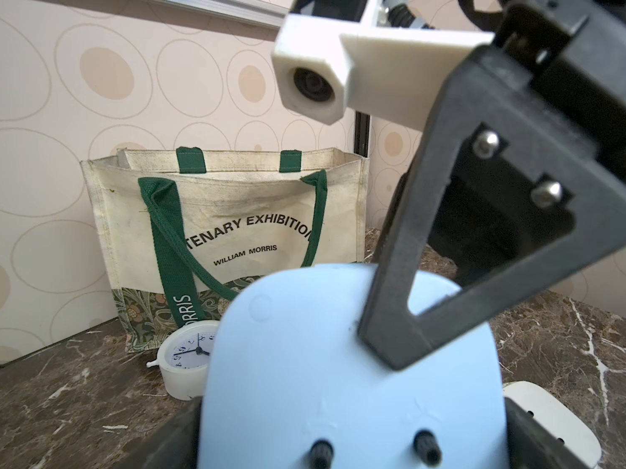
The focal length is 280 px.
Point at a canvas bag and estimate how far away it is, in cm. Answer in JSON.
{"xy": [205, 221], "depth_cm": 31.0}
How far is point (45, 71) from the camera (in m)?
0.345
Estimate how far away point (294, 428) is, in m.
0.073
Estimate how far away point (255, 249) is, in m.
0.372
